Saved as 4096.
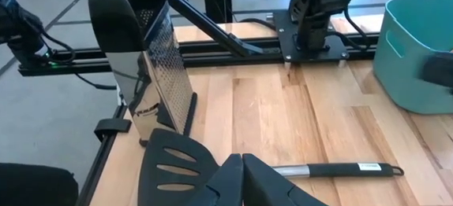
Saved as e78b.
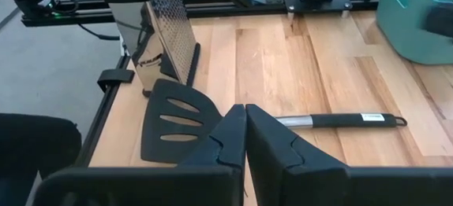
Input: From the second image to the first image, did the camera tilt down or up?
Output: up
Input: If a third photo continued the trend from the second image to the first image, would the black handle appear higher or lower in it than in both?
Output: lower
